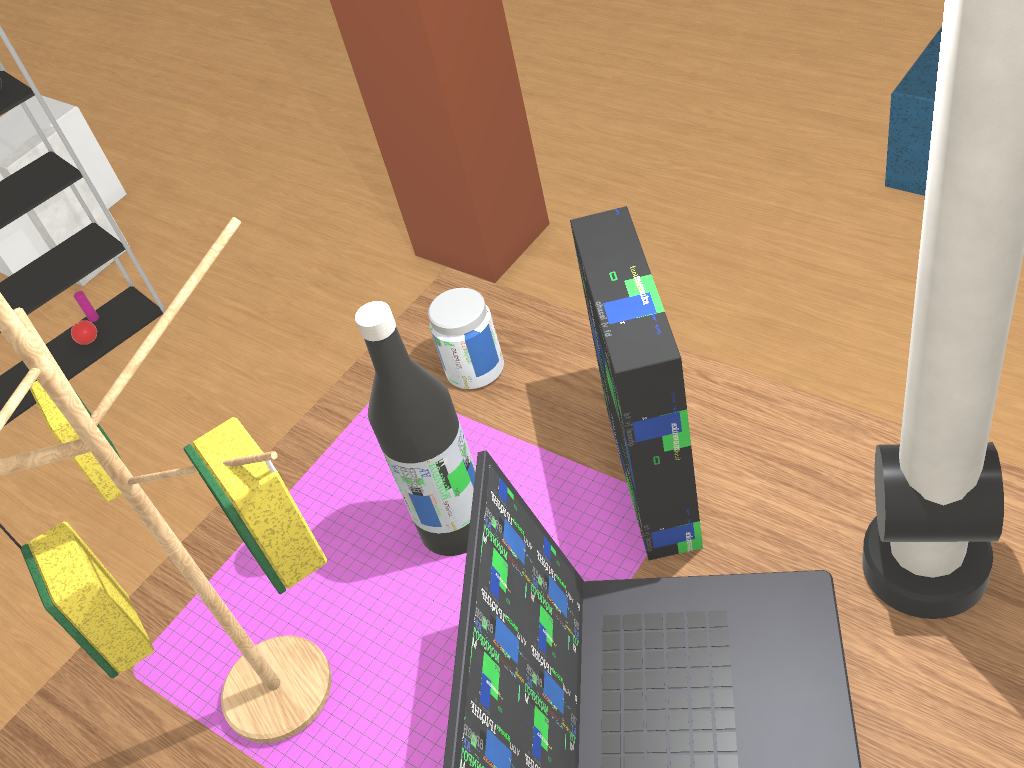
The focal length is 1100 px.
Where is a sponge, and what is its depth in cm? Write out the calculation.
Location: (86, 599)
Opposite edges: (34, 539), (136, 662)
Span in pixels = sqrt((136 - 34)^2 + (662 - 539)^2) = 160 px
Actual span: about 12.2 cm
Distance from the camera = focal length * actual span / span in pixels = 1100 * 12.2 / 160 = 83.9 cm
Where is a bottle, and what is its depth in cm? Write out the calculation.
Location: (418, 436)
Opposite edges: (379, 444), (455, 411)
Span in pixels = sqrt((455 - 379)^2 + (444 - 411)^2) = 83 px
Actual span: about 7.4 cm
Distance from the camera = focal length * actual span / span in pixels = 1100 * 7.4 / 83 = 98.1 cm
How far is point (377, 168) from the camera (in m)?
3.066
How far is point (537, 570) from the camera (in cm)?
93.0
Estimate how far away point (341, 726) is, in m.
0.989
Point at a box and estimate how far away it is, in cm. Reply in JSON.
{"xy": [640, 381], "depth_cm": 86.4}
